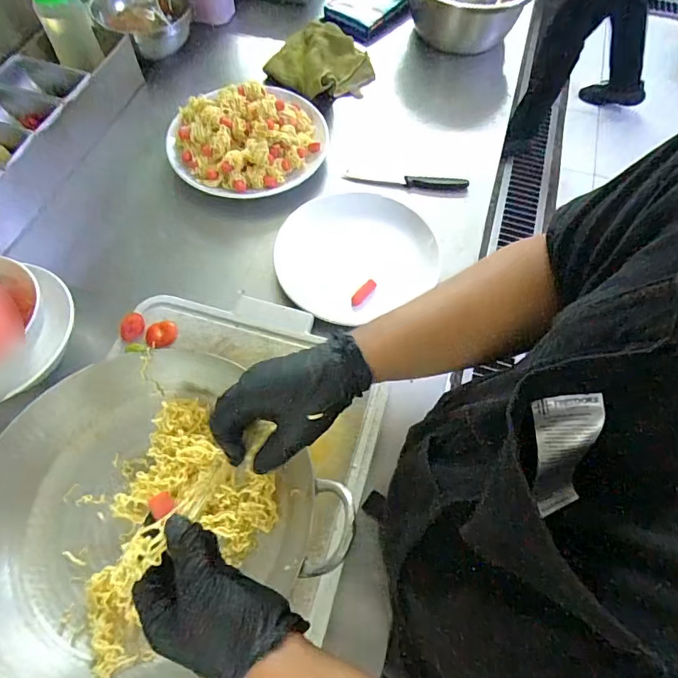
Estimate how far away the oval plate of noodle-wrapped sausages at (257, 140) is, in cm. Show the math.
Edges: (165, 140), (329, 140)
Actual size across the view ≈ 26.4 cm
Size in pixels = 329 − 165 = 164 px
Focal length ≈ 460 px
Depth = focal length × actual size ÷ size in pixels = 460 × 26.4 ÷ 164 = 74.0 cm
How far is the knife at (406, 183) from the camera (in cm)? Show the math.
Edges: (343, 178), (469, 185)
Actual size across the view ≈ 20.6 cm
Size in pixels = √((469 − 343)² + (185 − 178)²) = 126 px
Depth = focal length × actual size ÷ size in pixels = 460 × 20.6 ÷ 126 = 75.2 cm
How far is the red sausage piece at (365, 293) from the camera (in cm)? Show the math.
Edges: (375, 281), (351, 306)
Actual size across the view ≈ 4.8 cm
Size in pixels = √((375 − 351)² + (306 − 281)²) = 35 px
Depth = focal length × actual size ÷ size in pixels = 460 × 4.8 ÷ 35 = 63.1 cm
